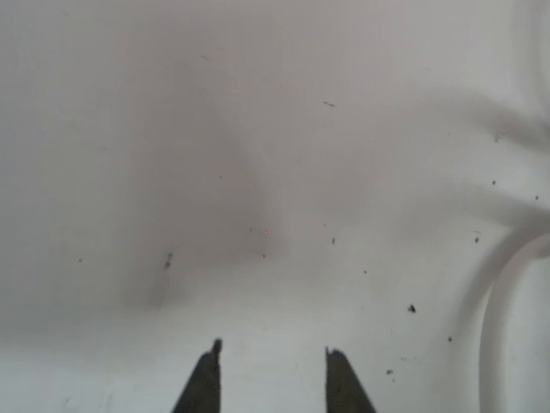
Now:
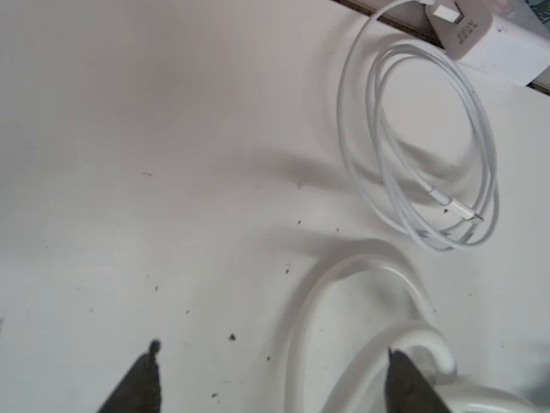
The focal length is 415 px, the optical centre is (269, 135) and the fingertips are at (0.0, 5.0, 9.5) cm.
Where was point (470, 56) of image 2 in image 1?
out of view
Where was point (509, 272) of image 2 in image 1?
out of view
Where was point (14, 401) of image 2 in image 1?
[182, 347]
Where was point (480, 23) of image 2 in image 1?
out of view
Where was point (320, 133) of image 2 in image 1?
[525, 78]
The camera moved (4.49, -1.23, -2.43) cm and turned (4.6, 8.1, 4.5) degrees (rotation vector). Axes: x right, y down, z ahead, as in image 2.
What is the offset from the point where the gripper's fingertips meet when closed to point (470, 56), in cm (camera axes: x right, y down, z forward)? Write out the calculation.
Same point in image 1: out of view, so can't triangulate
Depth by eye ≈ 21.1 cm
Right of the camera ≈ 10.2 cm
Down from the camera ≈ -3.7 cm
From the fingertips = (right, down, depth) − fingertips = (10.2, -3.7, 21.1) − (0.0, 5.0, 9.5) = (10.2, -8.7, 11.6) cm
Between the fingers? no
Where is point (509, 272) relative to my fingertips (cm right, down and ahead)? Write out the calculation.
Same point in image 1: out of view, so can't triangulate
Depth by eye ≈ 21.7 cm
Right of the camera ≈ 12.6 cm
Down from the camera ≈ 6.7 cm
From the fingertips = (right, down, depth) − fingertips = (12.6, 6.7, 21.7) − (0.0, 5.0, 9.5) = (12.6, 1.7, 12.2) cm
Between the fingers? no
